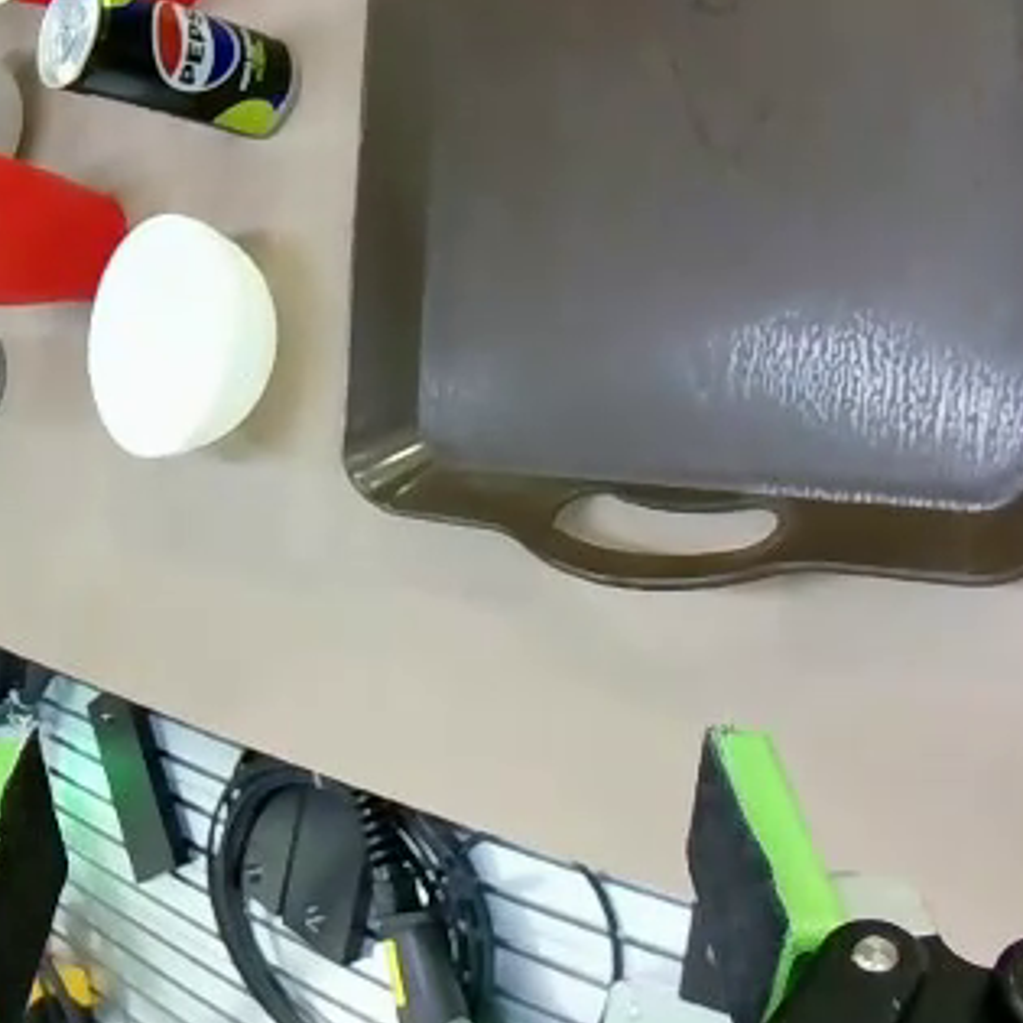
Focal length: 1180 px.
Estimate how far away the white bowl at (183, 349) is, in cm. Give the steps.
Actual size ≈ 10.7 cm
Edge pixels: (181, 219), (181, 453)
Size in pixels = 453 - 219 = 234 px
Depth = focal length * actual size / size in pixels = 1180 * 10.7 / 234 = 54.0 cm
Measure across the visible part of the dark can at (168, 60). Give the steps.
Actual size ≈ 4.7 cm
Edge pixels: (154, 108), (184, 8)
Size in pixels = sqrt((184 - 154)^2 + (108 - 8)^2) = 104 px
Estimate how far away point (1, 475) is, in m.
0.75
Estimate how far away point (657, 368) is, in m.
0.40
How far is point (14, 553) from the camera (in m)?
0.73
